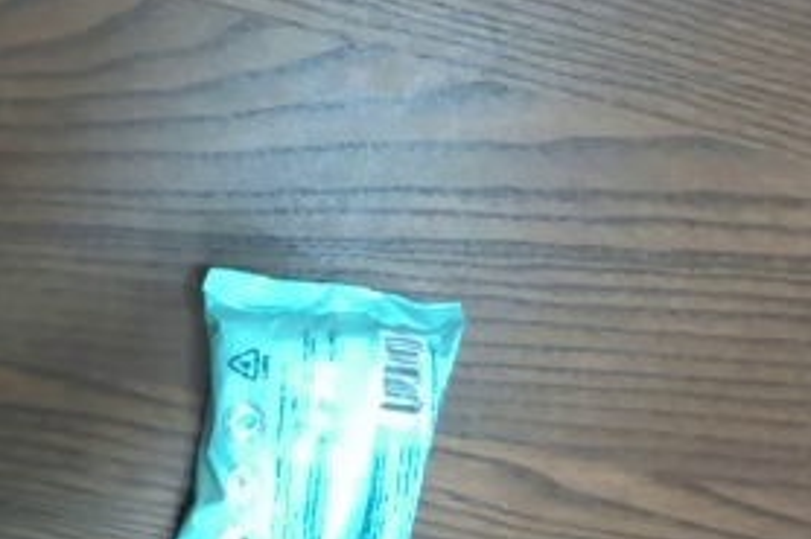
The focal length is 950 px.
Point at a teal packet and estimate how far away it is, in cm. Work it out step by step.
Pixel: (331, 353)
Opposite edges: (196, 479), (415, 515)
Apparent size = √((415 − 196)² + (515 − 479)²) = 222 px
True size ≈ 6.8 cm
Distance from the camera = focal length × true size / apparent size = 950 × 6.8 / 222 = 29.1 cm
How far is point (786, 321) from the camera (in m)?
0.34
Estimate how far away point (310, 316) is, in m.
0.30
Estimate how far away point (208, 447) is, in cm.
28.9
